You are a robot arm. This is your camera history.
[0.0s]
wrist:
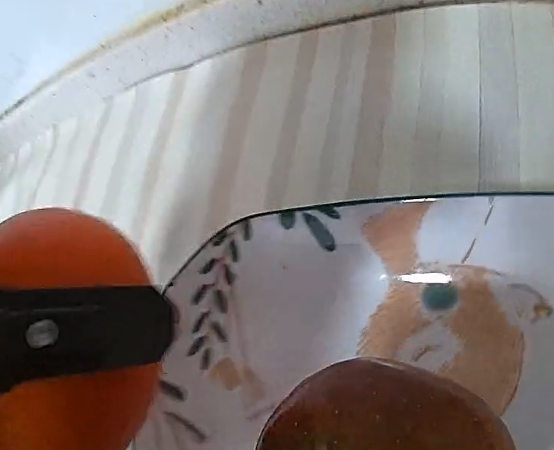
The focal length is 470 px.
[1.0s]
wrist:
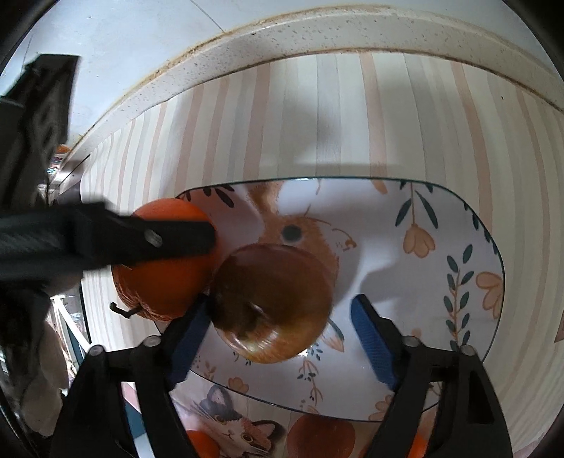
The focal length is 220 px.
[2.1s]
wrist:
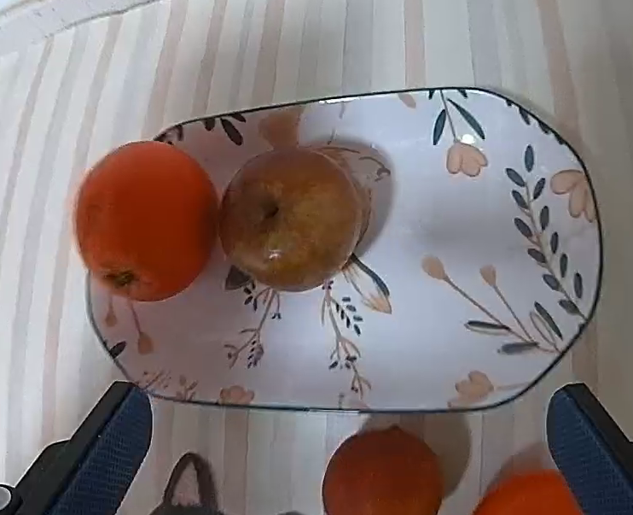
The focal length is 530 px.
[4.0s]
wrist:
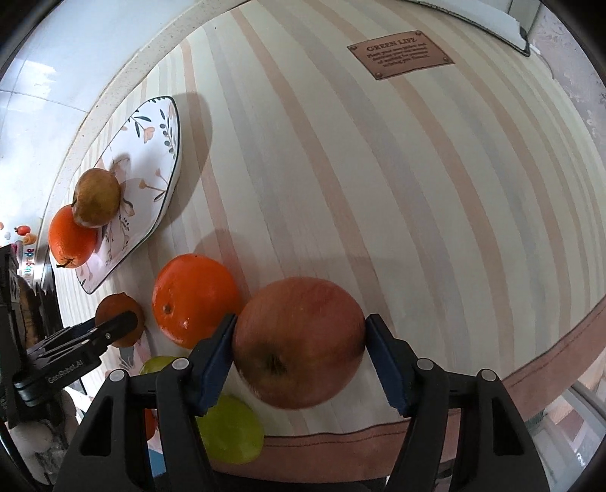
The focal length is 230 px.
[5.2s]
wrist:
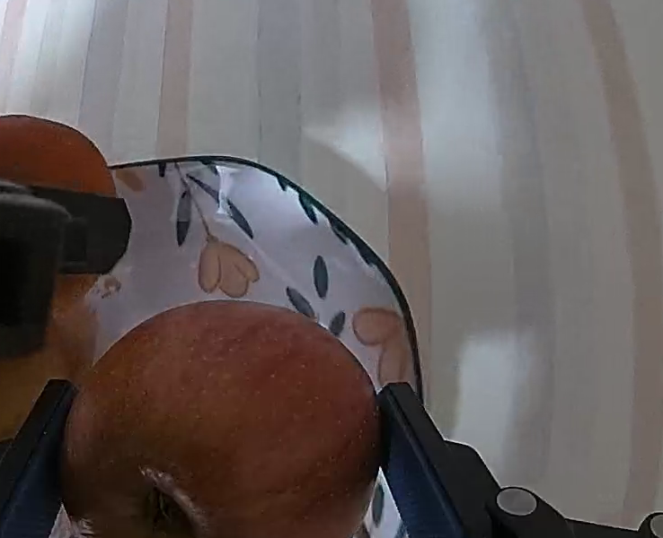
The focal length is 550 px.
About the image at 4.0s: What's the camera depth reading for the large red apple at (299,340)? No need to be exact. about 8 centimeters
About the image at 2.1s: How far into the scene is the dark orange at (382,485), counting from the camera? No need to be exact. about 20 centimeters
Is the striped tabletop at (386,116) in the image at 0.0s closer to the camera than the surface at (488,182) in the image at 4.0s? no
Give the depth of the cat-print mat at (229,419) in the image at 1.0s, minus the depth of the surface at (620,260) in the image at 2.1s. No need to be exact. -5 centimeters
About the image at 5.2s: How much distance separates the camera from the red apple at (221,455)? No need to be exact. about 8 centimeters
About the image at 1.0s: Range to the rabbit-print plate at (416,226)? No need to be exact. about 11 centimeters
